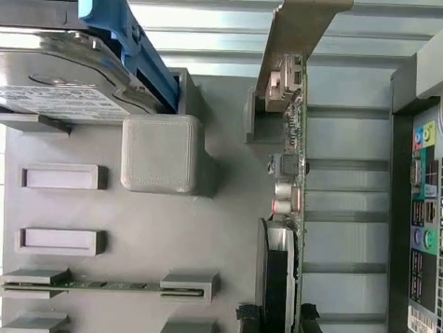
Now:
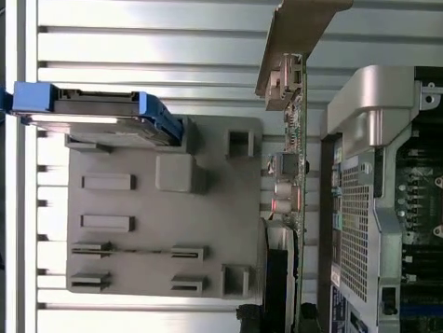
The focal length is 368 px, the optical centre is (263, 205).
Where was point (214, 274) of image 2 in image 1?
[228, 318]
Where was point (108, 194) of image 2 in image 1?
[65, 196]
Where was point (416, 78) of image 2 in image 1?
out of view
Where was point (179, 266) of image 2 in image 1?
[173, 308]
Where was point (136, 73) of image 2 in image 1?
hidden
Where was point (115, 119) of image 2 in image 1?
[36, 39]
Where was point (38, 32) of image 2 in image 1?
out of view
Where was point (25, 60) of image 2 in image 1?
out of view
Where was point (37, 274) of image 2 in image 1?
out of view
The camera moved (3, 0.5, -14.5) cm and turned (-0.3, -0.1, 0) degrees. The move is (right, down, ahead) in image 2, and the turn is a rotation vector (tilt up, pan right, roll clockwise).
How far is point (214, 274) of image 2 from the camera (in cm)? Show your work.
In image 1: (228, 318)
Lens distortion: small
Corrected for the turn = (228, 318) rotated by (0.3, 0.1, 0) degrees = (229, 316)
Shift in y = 316 - 274 = 42 px
Pixels from centre = 316 - 205 = 111 px
Depth = (focal length · move down - pixels from centre · move ahead) / shift = (368 · 0.5 - 111 · (-14.5)) / 42 = (184 - (-1609.5)) / 42 = 1793.5 / 42 = 42.7 cm
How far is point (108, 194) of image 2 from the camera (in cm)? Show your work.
In image 1: (65, 196)
Lens distortion: small
Corrected for the turn = (65, 196) rotated by (0.3, 0.1, 0) degrees = (66, 194)
Shift in x = 66 - 108 = -42 px
Pixels from centre = 66 - 263 = -197 px
Depth = (focal length · move right - pixels from centre · move ahead) / shift = (368 · 3 - (-197) · (-14.5)) / (-42) = (1104 - 2856.5) / (-42) = -1752.5 / (-42) = 41.7 cm
